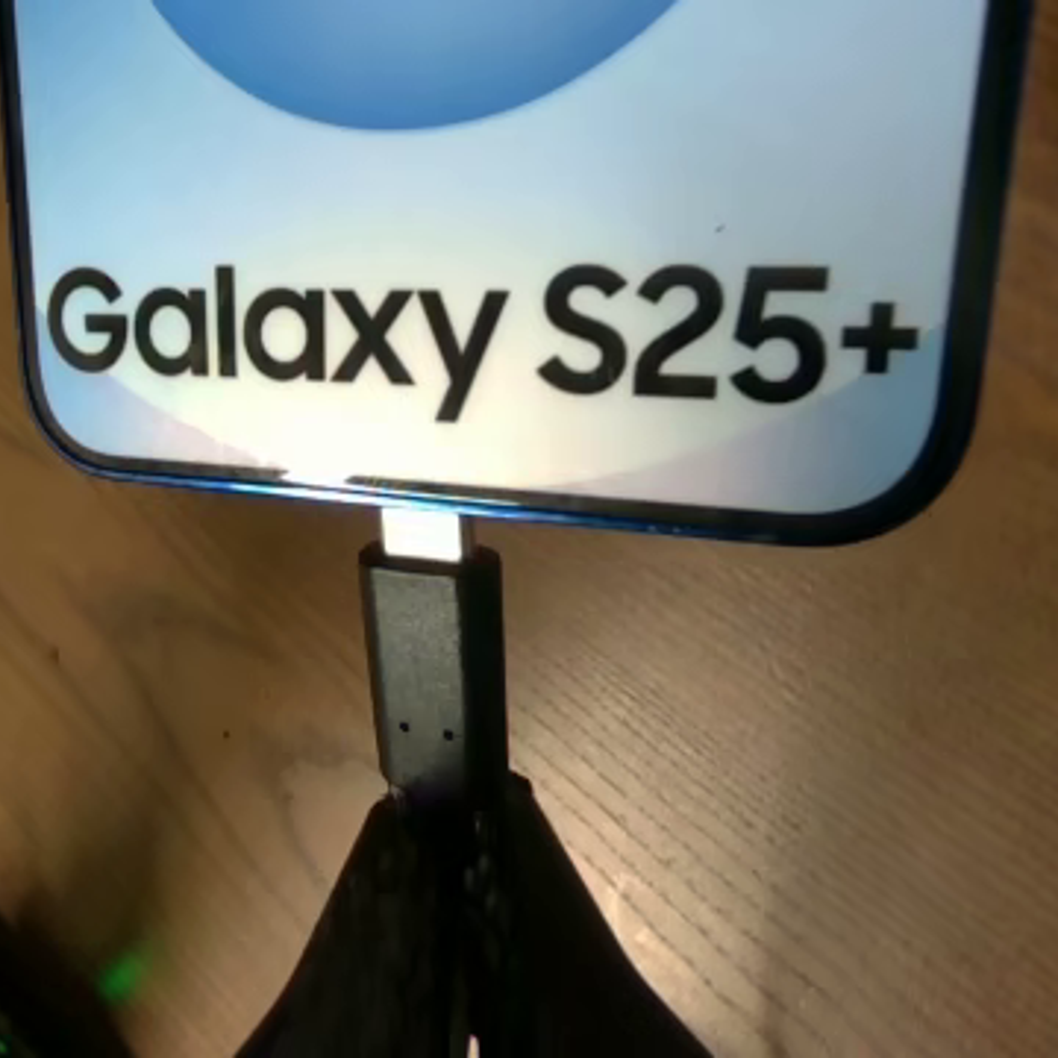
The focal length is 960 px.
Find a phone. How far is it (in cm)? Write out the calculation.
Position in the image: (536, 260)
Edges: (16, 271), (994, 271)
Size in pixels = 994 - 16 = 978 px
True size ≈ 7.0 cm
Distance from the camera = focal length * true size / size in pixels = 960 * 7.0 / 978 = 6.9 cm
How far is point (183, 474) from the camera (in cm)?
7.7
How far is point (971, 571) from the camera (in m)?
0.248
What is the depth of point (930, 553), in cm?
25.2
